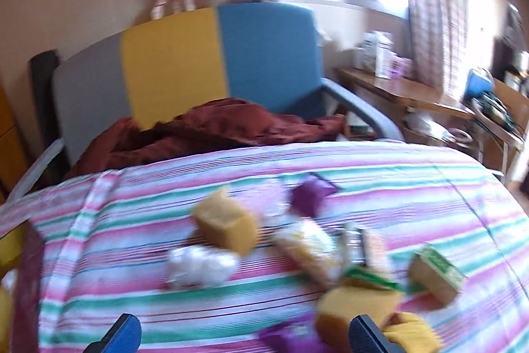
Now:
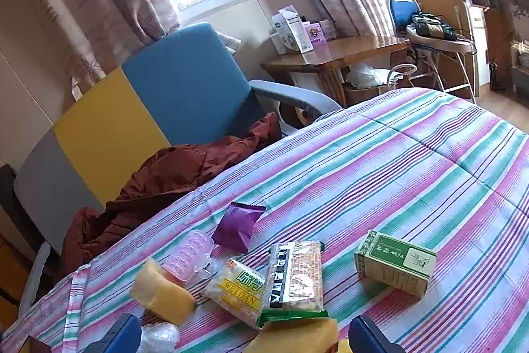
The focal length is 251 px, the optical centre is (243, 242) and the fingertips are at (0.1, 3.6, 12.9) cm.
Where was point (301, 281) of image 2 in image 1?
[377, 257]
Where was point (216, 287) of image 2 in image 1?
[291, 236]
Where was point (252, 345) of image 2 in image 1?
[335, 293]
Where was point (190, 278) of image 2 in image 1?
[257, 219]
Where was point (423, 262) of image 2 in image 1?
[458, 279]
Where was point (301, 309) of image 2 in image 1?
[379, 276]
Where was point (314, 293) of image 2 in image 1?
[385, 270]
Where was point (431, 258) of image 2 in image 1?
[463, 279]
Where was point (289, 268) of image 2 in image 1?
[367, 244]
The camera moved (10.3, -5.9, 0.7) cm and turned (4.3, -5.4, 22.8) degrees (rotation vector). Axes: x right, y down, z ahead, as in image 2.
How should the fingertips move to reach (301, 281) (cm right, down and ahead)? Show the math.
Match in image 1: (377, 257)
Lens distortion: too large to triangulate
Depth ~ 19.9 cm
Right of the camera = (x - centre x) * depth / focal length = (301 - 243) * 19.9 / 251 = 4.6 cm
Down from the camera = (y - centre y) * depth / focal length = (281 - 242) * 19.9 / 251 = 3.1 cm
From the fingertips = (right, down, depth) - fingertips = (4.6, 3.1, 19.9) - (0.1, 3.6, 12.9) = (4.5, -0.5, 7.0) cm
If I closed now, would that point be between the fingertips? no
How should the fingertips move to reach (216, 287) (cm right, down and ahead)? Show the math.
Match in image 1: (291, 236)
Lens distortion: small
Corrected for the turn = (291, 236) rotated by (-4.3, 5.4, -22.8) degrees = (313, 231)
Disparity in x = 313 - 216 = 97 px
Pixels from centre = 313 - 243 = 70 px
Depth = (focal length * move right - pixels from centre * move ahead) / disparity = (251 * 10.3 - 70 * 0.7) / 97 = (2585.3 - 49) / 97 = 2536.3 / 97 = 26.1 cm
Right of the camera = (x - centre x) * depth / focal length = (216 - 243) * 26.1 / 251 = -2.8 cm
Down from the camera = (y - centre y) * depth / focal length = (287 - 242) * 26.1 / 251 = 4.7 cm
From the fingertips = (right, down, depth) - fingertips = (-2.8, 4.7, 26.1) - (0.1, 3.6, 12.9) = (-2.9, 1.1, 13.2) cm
If I closed now, would that point be between the fingertips? no
